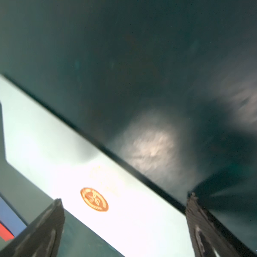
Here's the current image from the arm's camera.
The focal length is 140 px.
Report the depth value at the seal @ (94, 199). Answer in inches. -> 5.4
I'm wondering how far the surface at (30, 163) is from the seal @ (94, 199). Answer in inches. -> 3.2
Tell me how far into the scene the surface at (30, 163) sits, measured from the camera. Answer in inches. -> 6.0
